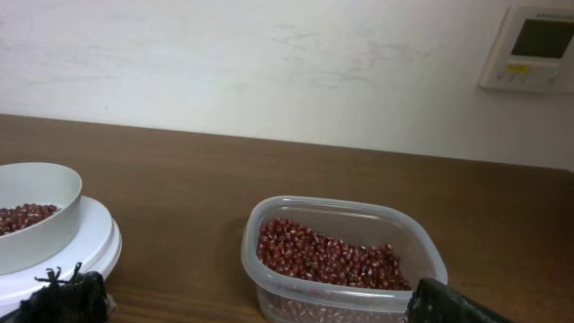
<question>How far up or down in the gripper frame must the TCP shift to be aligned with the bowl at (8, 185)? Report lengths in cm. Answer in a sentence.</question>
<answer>For the arm to point straight at the bowl at (8, 185), its up/down shift in the gripper's frame is 6.6 cm down.</answer>
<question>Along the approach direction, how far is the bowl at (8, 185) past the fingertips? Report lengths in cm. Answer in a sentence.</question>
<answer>Along the gripper's pointing direction, the bowl at (8, 185) lies ahead of the fingertips by 20.2 cm.</answer>
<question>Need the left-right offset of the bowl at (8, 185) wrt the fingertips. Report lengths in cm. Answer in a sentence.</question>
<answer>The left-right offset of the bowl at (8, 185) with respect to the end effector is 25.2 cm to the left.</answer>
